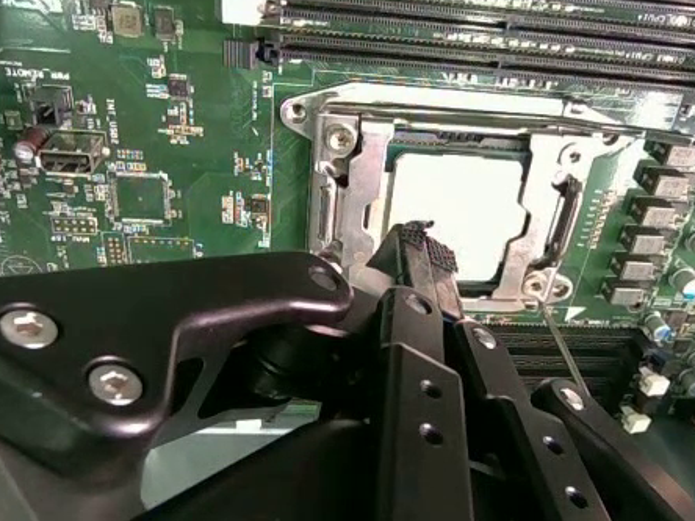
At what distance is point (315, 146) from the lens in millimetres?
177

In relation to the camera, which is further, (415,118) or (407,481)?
(415,118)

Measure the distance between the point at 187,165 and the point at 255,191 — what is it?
0.069ft

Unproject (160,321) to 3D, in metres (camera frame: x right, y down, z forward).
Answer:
(-0.026, 0.008, 0.086)

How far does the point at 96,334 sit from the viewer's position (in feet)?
0.26

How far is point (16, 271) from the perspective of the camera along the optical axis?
19.9 cm

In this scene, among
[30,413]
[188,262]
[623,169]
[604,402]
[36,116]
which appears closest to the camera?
[30,413]

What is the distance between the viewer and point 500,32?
0.17m

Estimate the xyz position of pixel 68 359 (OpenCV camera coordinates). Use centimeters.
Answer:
(-3.3, 1.2, 7.3)

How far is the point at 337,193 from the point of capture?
18.4 centimetres

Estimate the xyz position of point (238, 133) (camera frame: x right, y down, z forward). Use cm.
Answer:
(-3.1, -3.6, 17.9)

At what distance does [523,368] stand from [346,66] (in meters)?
0.13

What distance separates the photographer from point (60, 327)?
0.08 metres

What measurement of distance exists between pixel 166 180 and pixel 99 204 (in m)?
0.02

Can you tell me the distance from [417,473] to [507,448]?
2.6cm

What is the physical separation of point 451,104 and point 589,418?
10.0cm

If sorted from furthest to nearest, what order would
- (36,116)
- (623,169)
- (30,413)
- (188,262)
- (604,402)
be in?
(604,402) > (623,169) > (36,116) > (188,262) > (30,413)

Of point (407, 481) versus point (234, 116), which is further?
point (234, 116)

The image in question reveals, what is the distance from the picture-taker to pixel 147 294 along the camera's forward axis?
0.294ft

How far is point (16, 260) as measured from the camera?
0.20 m

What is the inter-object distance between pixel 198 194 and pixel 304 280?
3.53 inches

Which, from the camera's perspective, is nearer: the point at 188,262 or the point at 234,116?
the point at 188,262

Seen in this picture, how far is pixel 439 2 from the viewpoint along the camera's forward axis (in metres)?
0.16
